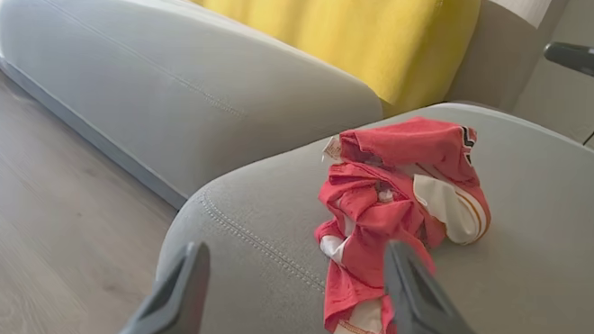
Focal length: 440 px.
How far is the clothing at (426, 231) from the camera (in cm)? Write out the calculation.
Real size ~ 19.6 cm
Edges: (318, 242), (489, 225)
Size in pixels = sqrt((489 - 318)**2 + (242 - 225)**2) = 172 px
Depth = focal length * real size / size in pixels = 440 * 19.6 / 172 = 50.1 cm
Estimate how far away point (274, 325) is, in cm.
47.8
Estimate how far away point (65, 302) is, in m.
0.756
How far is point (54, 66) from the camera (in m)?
1.093
